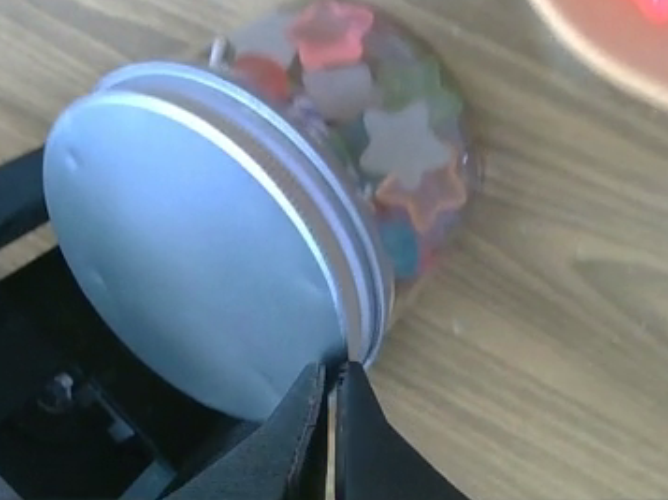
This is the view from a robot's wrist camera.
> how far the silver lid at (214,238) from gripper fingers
0.036 m
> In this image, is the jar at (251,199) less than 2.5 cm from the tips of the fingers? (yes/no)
No
